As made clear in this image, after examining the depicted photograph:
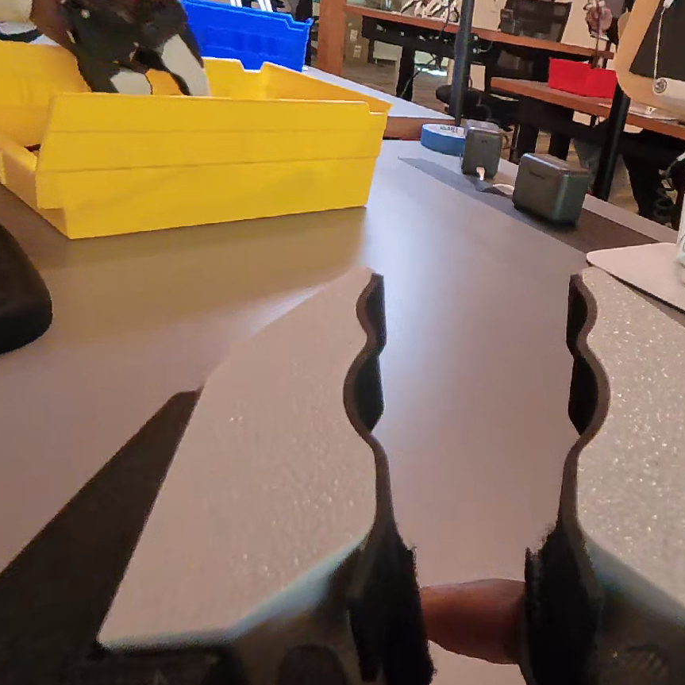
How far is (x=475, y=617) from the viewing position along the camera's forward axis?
20.2 centimetres

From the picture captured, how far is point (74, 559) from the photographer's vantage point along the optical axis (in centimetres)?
7.8

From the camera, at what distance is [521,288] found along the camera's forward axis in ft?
1.606

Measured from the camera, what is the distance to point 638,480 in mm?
73

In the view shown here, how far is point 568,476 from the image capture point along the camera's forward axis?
76 millimetres

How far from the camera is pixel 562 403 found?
0.343 metres

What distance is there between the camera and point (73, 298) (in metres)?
0.420

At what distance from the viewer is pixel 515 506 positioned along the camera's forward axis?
0.269 metres
